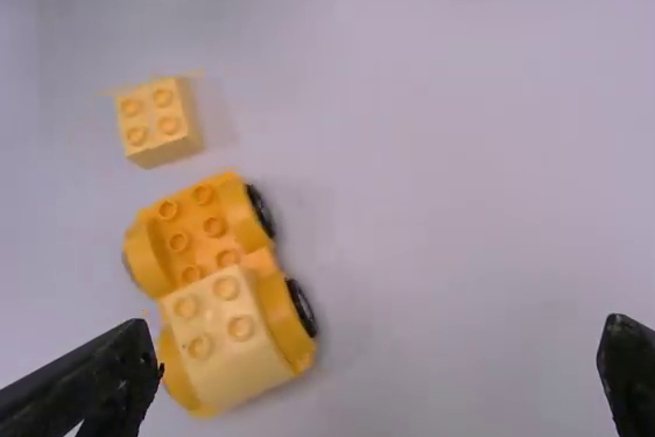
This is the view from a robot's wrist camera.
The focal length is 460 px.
(1) Which of the block at (159, 129) or the yellow car sits with a smaller gap to the image's lower border?
Solution: the yellow car
(2) If a loop walks image rows from top to bottom, which of the block at (159, 129) or the yellow car does it hit last?
Solution: the yellow car
(3) Sweeping sideways from the photo's centre, which direction gets you to the edge without ever passing the block at (159, 129), left or right?
Solution: right
